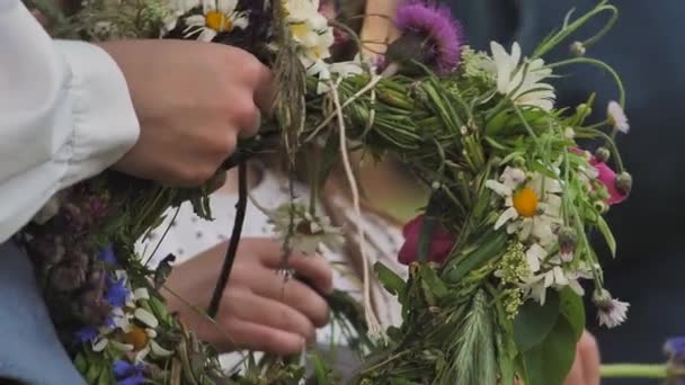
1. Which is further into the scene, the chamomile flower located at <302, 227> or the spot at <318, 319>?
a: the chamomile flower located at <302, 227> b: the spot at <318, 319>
b
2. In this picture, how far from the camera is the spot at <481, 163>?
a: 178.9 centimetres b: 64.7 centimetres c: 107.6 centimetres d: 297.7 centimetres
c
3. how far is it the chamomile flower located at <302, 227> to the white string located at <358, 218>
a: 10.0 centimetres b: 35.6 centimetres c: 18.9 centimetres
a
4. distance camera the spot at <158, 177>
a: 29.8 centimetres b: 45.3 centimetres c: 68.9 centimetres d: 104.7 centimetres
d
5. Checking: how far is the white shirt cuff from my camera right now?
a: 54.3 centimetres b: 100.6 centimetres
b
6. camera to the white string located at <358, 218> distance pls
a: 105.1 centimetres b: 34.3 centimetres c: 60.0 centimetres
a
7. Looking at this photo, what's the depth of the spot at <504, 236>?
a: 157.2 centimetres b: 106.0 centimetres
b
